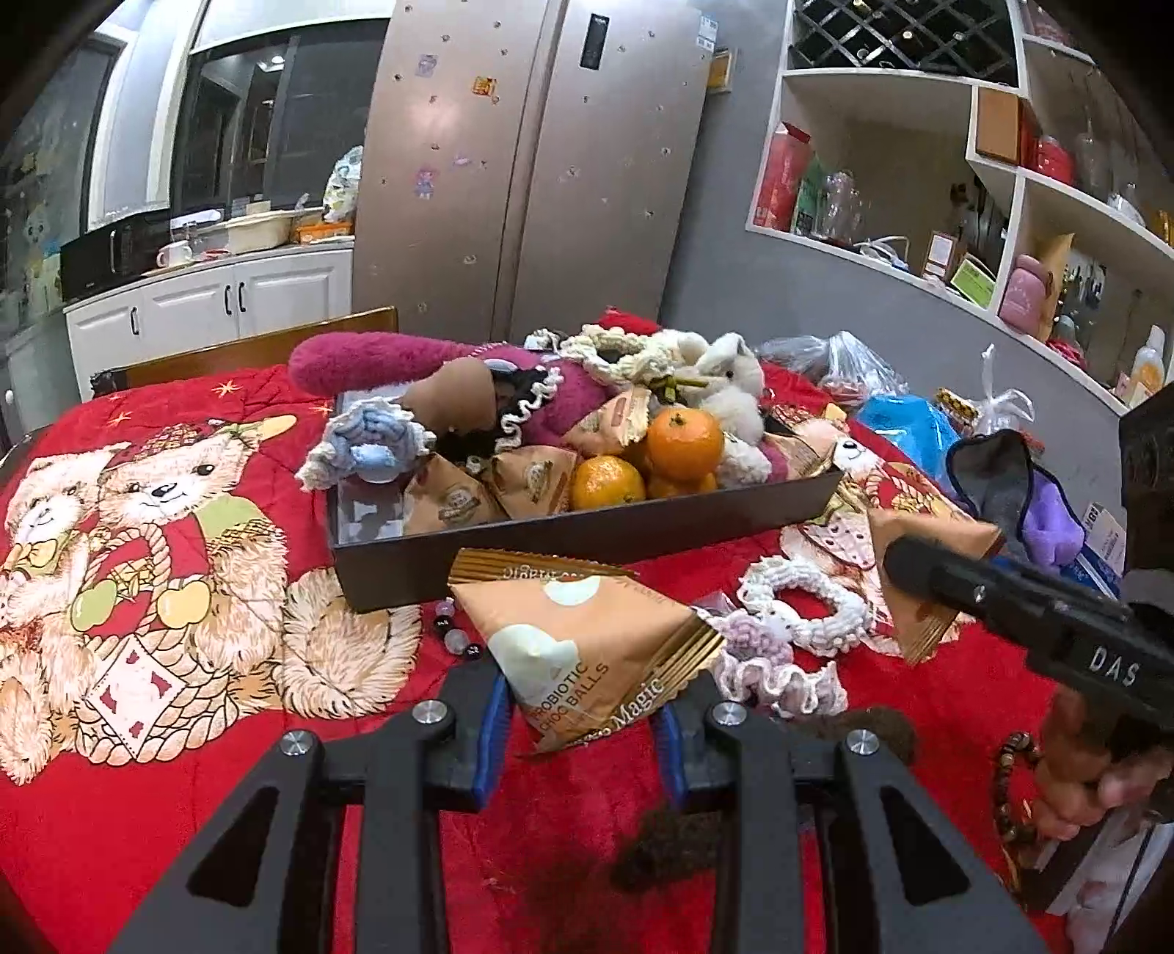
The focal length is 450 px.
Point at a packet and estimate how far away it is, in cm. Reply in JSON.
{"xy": [587, 645], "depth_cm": 8.7}
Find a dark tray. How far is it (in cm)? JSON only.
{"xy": [587, 535], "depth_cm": 20.1}
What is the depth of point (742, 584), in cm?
21.5
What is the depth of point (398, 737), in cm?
6.9
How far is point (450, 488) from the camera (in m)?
0.186
